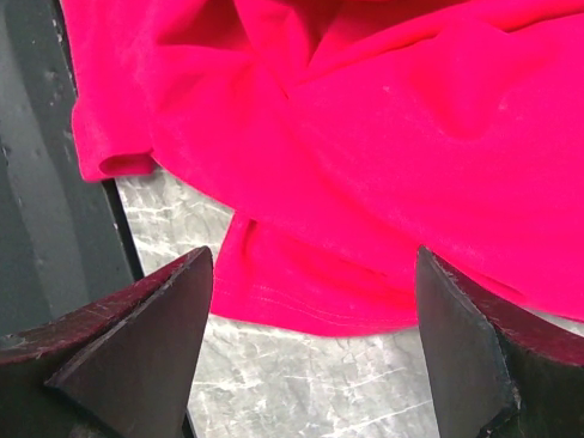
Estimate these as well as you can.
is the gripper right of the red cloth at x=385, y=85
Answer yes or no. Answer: No.
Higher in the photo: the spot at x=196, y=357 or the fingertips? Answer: The fingertips.
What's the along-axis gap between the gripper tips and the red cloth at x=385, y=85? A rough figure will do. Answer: 10 cm.
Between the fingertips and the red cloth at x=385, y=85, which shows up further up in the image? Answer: The red cloth at x=385, y=85.
